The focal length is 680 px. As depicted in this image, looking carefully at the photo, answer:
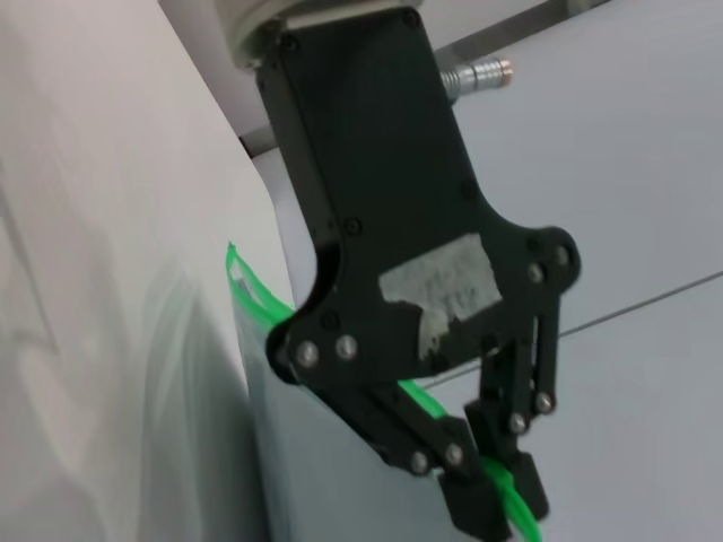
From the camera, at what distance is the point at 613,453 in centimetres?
52.7

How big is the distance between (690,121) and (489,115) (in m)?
0.196

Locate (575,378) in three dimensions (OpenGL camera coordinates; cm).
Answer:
(16.9, -8.7, -56.2)

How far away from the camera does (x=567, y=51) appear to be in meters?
0.750

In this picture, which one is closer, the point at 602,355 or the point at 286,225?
the point at 602,355

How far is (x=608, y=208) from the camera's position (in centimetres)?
63.2

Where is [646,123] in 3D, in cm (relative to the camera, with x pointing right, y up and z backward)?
(26.8, 14.4, -66.6)

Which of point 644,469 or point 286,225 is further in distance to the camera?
point 286,225

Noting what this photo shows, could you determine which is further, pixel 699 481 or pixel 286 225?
pixel 286 225

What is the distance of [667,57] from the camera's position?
0.702 metres

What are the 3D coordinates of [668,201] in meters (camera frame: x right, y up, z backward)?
(0.267, 0.063, -0.616)

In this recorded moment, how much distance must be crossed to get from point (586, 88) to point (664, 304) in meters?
0.261

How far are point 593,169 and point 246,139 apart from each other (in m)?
0.439

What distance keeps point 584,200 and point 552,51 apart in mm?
209

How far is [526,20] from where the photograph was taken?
794 mm

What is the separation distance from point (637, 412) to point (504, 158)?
0.288 meters

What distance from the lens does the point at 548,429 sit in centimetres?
54.9

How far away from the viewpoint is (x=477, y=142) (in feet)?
2.377

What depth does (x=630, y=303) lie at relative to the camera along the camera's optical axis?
58.0 cm

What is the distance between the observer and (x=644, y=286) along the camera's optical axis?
583 mm

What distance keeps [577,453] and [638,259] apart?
17.9 centimetres
